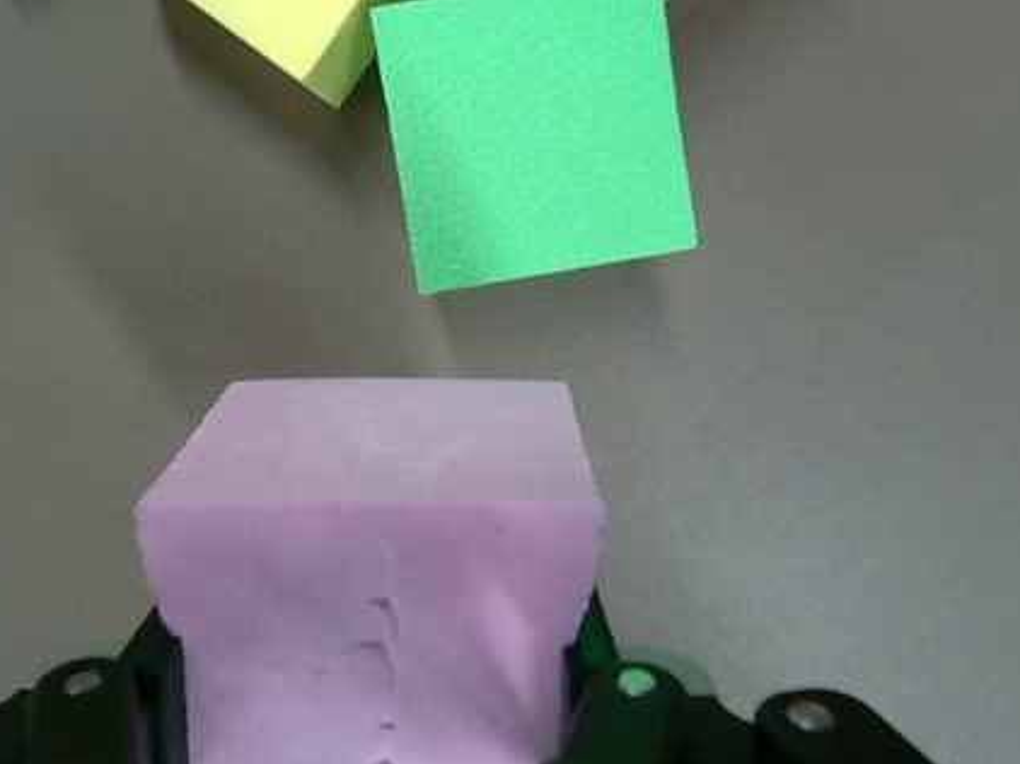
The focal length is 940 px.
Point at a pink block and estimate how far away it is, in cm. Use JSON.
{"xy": [371, 552], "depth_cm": 12.1}
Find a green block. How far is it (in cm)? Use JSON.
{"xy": [530, 88], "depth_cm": 19.3}
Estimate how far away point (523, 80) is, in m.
0.193
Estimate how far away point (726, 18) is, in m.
0.251
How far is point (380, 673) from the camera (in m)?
0.127
